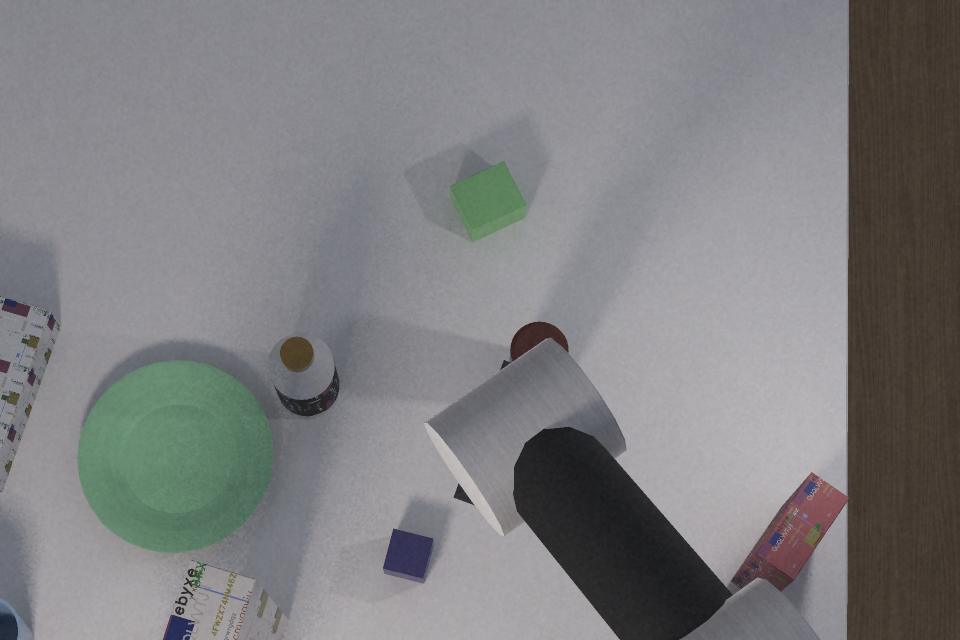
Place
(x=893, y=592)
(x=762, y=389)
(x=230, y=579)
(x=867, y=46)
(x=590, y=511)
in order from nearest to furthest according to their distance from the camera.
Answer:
(x=590, y=511) < (x=230, y=579) < (x=762, y=389) < (x=893, y=592) < (x=867, y=46)

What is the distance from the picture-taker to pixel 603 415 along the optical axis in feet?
5.346

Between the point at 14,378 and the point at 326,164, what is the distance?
14.61 inches

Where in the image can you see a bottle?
(304, 375)

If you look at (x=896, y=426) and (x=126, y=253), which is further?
(x=896, y=426)

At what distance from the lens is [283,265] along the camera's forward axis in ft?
6.858

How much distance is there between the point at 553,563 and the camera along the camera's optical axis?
6.626 ft

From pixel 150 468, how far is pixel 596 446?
1.916 feet

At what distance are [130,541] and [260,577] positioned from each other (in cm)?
12.6

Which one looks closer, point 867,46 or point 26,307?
point 26,307

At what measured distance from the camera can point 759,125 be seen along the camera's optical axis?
212.7 centimetres

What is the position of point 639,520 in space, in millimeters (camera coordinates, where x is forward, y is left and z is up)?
(1550, -116, -146)

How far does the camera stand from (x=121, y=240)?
209.6 centimetres

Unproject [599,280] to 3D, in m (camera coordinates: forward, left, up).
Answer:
(2.087, -0.117, 0.039)

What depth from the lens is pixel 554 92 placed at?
2135 mm

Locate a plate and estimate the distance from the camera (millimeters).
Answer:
(175, 456), 2040 millimeters

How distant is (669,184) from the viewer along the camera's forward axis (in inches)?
83.13

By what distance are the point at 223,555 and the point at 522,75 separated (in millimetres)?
561

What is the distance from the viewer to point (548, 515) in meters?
1.584
